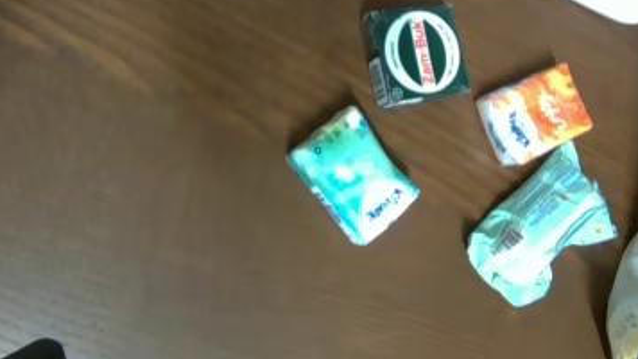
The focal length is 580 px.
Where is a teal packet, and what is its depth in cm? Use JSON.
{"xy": [346, 169], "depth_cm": 35.8}
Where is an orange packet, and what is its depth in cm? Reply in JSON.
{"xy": [533, 113], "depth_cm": 41.4}
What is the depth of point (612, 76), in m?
0.482
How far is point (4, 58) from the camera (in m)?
0.327
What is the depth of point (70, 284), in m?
0.328
